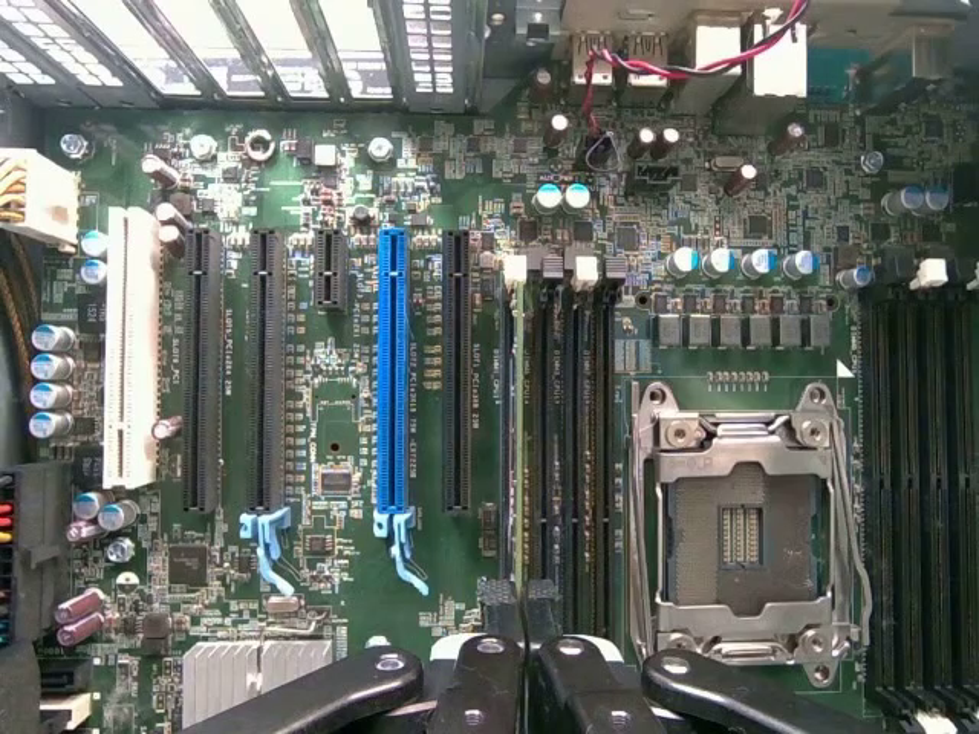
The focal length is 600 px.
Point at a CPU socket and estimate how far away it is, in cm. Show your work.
Location: (753, 557)
Edge pixels: (629, 533), (855, 535)
Apparent span = √((855 - 629)² + (535 - 533)²) = 226 px
True span ≈ 7.9 cm
Distance from the camera = focal length × true span / apparent span = 600 × 7.9 / 226 = 21.0 cm
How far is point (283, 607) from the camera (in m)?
0.196
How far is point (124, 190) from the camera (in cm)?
19.9
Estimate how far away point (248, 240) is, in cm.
20.1
